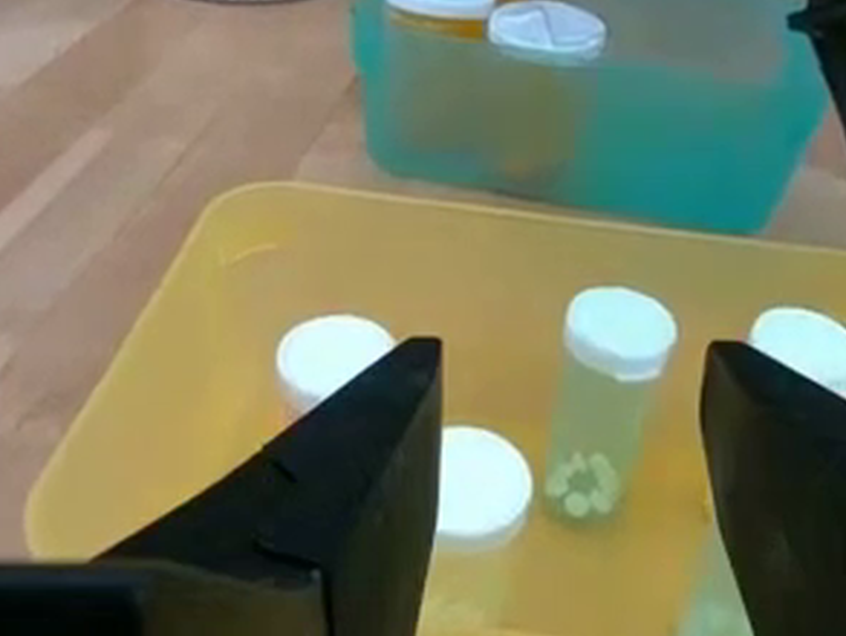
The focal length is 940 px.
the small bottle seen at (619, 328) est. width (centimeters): 2.2
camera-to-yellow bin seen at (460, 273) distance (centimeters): 26.5
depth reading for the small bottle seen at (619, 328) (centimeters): 22.6
